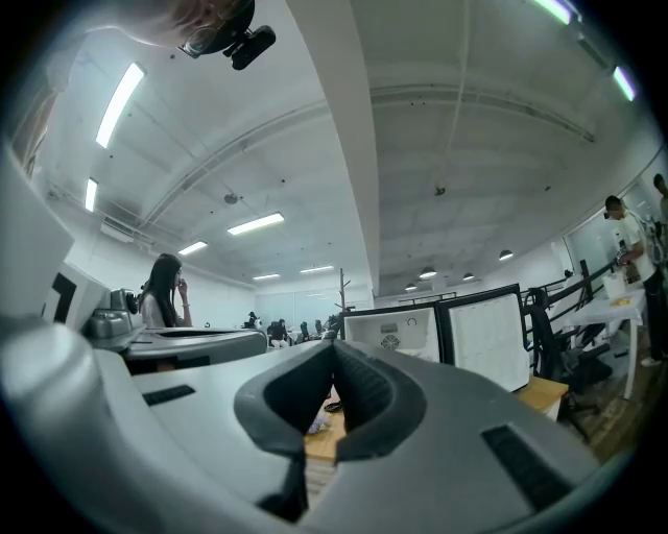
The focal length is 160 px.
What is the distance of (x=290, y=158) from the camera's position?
2.121 m

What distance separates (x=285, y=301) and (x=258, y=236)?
2.596 meters

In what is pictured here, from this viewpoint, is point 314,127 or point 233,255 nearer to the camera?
point 314,127

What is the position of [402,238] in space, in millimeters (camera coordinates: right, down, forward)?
(2004, -777, 4392)

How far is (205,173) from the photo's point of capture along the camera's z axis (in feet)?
6.128

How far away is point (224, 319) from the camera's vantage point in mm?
4872

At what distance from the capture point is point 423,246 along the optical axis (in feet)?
15.617

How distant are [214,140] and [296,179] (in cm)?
144.9

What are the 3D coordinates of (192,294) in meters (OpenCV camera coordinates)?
(-4.649, 0.986, 4.098)

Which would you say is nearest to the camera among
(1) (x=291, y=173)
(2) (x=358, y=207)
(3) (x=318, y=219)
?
(2) (x=358, y=207)

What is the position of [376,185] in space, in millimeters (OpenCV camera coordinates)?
(321, -610, 1111)

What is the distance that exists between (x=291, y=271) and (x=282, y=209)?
3.053 metres

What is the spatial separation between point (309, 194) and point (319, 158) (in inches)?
33.06

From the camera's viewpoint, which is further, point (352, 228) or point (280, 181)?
point (352, 228)

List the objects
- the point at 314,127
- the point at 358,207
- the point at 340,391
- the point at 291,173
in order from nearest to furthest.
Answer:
the point at 340,391 < the point at 358,207 < the point at 314,127 < the point at 291,173

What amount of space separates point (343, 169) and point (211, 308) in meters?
5.833

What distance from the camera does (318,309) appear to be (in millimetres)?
5200

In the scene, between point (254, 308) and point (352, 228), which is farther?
point (254, 308)

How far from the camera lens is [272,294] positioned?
5704mm

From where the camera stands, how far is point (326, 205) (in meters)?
3.284

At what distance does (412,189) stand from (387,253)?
266.6cm

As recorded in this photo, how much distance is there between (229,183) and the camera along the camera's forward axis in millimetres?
2339

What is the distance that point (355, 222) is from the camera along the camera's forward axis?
3.878m
